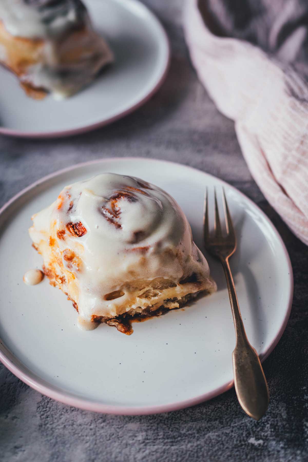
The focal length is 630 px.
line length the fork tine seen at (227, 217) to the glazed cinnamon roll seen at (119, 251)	93 mm
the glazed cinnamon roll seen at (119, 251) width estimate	107 mm
